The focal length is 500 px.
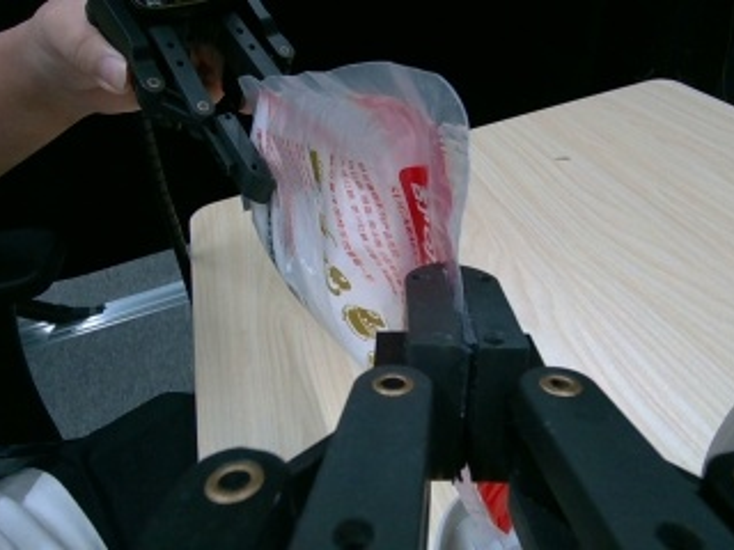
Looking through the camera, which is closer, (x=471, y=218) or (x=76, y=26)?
(x=76, y=26)

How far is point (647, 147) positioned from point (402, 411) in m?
0.523

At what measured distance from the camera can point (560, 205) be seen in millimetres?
438

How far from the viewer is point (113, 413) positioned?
3.730 feet

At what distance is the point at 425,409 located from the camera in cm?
6.6

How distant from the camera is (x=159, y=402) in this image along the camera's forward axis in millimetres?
470

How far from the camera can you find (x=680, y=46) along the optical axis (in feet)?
4.155

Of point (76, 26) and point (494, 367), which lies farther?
point (76, 26)

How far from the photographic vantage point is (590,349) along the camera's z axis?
320 millimetres

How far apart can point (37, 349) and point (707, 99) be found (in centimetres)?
151.4

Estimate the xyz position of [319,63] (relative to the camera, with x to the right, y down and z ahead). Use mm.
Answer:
(-106, -486, 1148)

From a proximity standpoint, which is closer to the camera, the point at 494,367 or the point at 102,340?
the point at 494,367

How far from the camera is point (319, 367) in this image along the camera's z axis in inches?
13.83

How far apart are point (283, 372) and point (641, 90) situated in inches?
21.10

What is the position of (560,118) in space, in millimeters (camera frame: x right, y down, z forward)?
(223, -180, 555)

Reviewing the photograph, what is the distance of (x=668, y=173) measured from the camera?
44.7cm

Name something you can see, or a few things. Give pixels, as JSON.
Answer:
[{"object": "bag", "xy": [363, 195]}]

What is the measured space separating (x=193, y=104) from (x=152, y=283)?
51.38 inches
